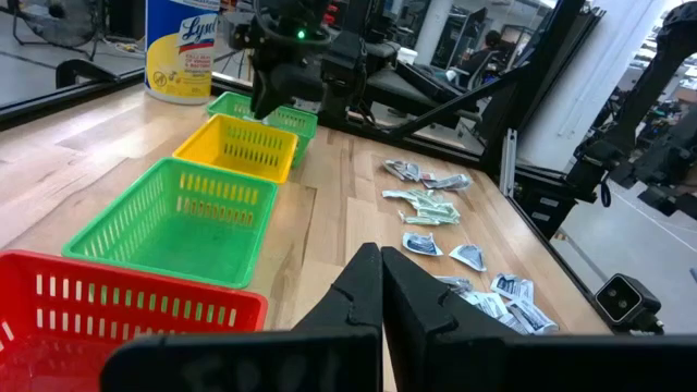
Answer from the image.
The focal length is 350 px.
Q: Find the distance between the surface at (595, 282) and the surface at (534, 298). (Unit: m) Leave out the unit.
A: 2.278
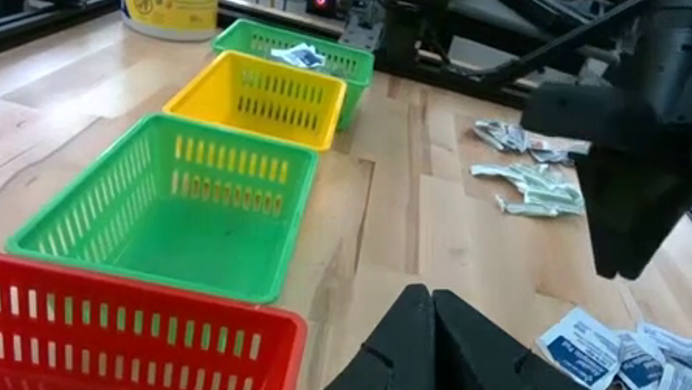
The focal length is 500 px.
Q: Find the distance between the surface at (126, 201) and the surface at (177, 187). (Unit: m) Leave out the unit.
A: 0.054
